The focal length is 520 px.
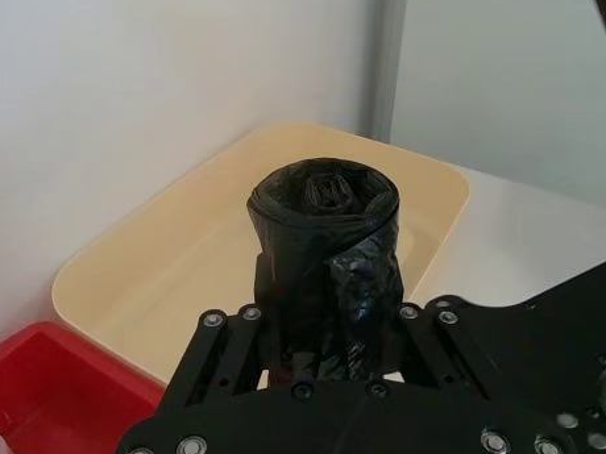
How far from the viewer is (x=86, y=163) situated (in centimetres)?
41.4

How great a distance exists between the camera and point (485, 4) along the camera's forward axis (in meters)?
0.784

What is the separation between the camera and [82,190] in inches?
16.49

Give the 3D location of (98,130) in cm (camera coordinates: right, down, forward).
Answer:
(-16.3, -7.6, 41.3)

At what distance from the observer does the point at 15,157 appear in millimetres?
354

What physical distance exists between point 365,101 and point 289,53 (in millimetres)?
371

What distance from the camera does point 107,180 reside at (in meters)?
0.441

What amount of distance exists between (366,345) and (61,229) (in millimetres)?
333

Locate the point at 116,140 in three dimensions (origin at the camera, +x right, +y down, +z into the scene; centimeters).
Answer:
(-15.5, -7.3, 43.4)

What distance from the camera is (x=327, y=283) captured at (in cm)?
15.0

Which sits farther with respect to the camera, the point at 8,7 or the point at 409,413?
the point at 8,7

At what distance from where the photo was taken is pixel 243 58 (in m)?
0.558

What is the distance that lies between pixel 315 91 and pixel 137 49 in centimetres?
37.3

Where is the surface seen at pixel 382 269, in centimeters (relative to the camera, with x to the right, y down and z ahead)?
(2.3, 1.2, 15.1)

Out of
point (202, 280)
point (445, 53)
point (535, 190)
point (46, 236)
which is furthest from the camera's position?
point (445, 53)

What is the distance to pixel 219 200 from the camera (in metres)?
0.593

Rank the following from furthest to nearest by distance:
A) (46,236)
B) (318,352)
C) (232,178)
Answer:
(232,178) > (46,236) > (318,352)

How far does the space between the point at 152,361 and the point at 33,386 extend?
3.87 inches

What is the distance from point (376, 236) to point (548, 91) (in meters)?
0.797

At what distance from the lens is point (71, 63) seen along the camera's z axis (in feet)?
1.211

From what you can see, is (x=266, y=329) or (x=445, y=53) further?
(x=445, y=53)

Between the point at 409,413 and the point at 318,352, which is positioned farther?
the point at 318,352

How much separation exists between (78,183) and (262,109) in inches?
10.99
